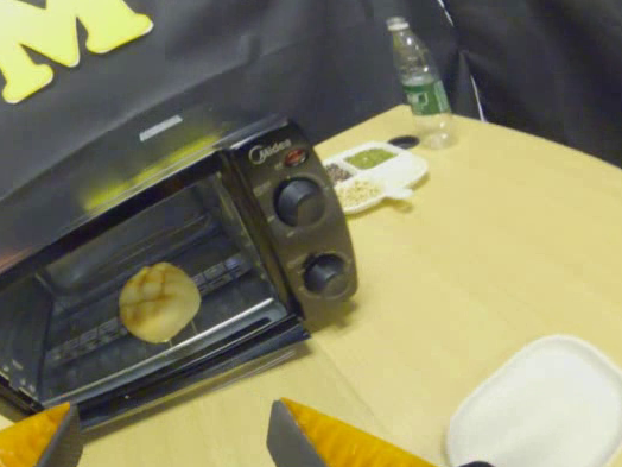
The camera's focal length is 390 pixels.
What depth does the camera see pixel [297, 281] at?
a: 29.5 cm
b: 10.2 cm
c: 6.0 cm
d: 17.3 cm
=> a
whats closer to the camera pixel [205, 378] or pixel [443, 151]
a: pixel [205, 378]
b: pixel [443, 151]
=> a
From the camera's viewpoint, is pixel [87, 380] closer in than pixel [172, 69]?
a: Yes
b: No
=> a
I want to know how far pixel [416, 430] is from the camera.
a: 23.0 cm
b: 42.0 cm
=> a
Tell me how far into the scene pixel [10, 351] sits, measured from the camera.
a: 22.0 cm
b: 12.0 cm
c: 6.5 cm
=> a
